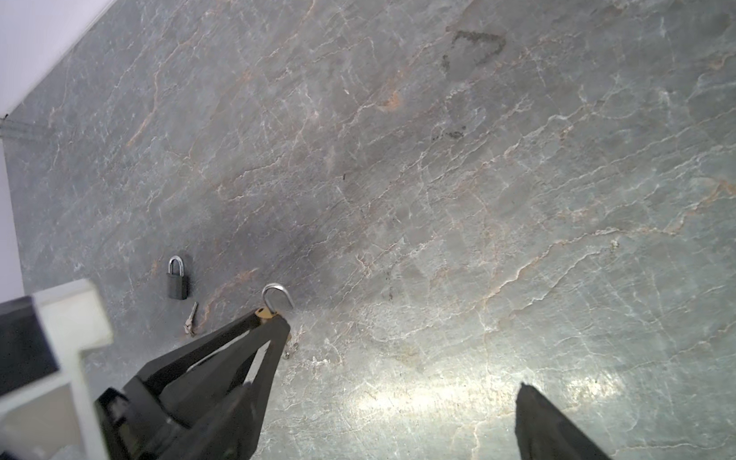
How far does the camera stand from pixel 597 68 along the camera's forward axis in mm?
201

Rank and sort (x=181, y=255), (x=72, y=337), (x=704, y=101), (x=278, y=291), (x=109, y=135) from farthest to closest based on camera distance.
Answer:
(x=109, y=135)
(x=181, y=255)
(x=278, y=291)
(x=704, y=101)
(x=72, y=337)

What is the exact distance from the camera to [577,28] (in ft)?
0.674

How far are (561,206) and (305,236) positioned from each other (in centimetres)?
22.9

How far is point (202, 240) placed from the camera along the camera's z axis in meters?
0.383

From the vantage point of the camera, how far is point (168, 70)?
40.6 cm

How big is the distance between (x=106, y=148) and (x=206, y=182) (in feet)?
0.743

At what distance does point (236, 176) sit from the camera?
0.356 meters

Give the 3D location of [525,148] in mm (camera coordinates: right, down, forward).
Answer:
(120, -57, 222)

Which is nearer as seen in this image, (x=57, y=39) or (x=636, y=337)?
(x=636, y=337)

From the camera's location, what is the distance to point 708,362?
0.178m

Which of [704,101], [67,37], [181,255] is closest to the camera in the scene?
[704,101]

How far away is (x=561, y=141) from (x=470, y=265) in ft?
0.353

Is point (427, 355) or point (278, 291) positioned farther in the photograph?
point (278, 291)

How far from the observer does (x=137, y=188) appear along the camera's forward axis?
0.442m

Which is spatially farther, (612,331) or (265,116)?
(265,116)

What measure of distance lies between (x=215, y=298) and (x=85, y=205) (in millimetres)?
318

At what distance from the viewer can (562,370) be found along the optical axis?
0.214 m

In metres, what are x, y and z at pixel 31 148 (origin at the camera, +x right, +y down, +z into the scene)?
(-0.613, -0.139, 0.586)

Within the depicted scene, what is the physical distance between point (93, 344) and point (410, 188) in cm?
21.8

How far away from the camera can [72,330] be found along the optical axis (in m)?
0.142

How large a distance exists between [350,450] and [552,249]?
0.837ft

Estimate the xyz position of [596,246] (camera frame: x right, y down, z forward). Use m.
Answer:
(0.160, 0.011, 0.203)
